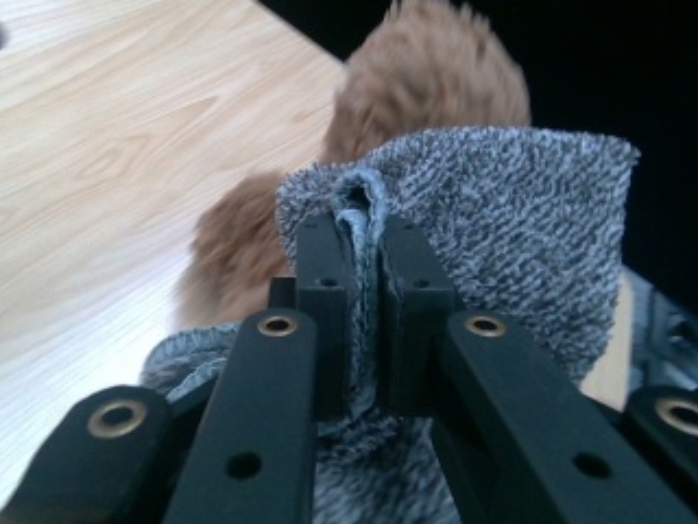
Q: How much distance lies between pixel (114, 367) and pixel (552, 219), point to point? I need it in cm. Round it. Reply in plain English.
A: Straight line: 20 centimeters.
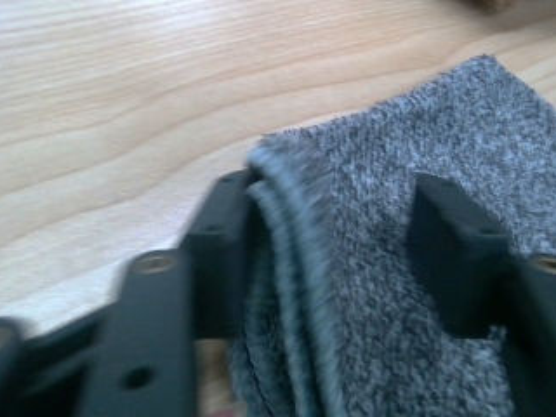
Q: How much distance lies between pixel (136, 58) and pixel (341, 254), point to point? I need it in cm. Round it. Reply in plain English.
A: Straight line: 10 centimeters.
